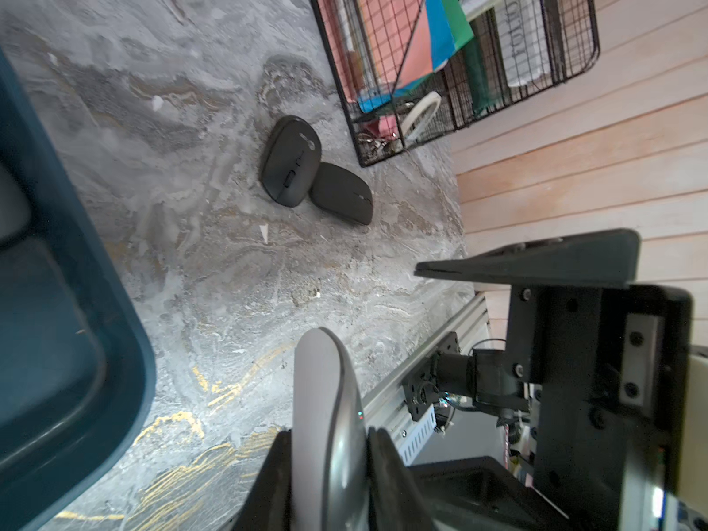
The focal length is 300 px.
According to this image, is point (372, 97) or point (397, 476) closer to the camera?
point (397, 476)

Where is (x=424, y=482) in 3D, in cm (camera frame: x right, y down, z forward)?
(3.2, 9.4, 13.9)

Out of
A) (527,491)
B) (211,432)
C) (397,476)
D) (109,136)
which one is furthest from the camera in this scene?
(211,432)

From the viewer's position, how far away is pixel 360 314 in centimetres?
40.1

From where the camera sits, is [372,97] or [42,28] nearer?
[42,28]

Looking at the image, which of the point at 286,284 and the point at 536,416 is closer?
the point at 536,416

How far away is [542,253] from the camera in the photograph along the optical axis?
12.5 cm

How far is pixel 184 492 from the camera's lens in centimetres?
22.0

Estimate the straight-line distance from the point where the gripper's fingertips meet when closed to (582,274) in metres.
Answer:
0.11

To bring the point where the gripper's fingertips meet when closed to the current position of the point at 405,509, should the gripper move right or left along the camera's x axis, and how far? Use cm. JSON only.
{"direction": "right", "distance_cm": 1.8}

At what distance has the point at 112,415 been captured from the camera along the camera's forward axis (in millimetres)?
161

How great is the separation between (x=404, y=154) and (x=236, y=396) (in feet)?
1.45

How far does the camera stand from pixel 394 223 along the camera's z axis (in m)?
0.48

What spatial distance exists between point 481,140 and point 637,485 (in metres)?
0.69

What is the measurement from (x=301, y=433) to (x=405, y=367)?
16.71 inches

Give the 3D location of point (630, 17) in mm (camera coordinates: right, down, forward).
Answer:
(446, -378, 529)

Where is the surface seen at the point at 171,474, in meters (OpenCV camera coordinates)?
(-0.140, 0.150, 0.214)

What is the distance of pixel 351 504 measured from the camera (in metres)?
0.07

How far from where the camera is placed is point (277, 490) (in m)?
0.07

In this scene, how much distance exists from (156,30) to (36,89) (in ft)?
0.34

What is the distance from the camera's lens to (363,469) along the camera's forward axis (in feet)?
0.24

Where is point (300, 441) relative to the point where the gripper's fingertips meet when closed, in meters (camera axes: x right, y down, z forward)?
(-0.005, -0.013, -0.025)

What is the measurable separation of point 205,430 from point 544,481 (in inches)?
9.25

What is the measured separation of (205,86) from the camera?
0.860ft

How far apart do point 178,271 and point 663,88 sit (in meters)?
0.76

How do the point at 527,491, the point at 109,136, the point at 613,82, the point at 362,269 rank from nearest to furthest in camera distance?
the point at 527,491 < the point at 109,136 < the point at 362,269 < the point at 613,82

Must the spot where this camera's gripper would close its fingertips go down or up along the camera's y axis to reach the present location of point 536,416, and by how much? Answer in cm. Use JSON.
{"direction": "down", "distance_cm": 2.6}
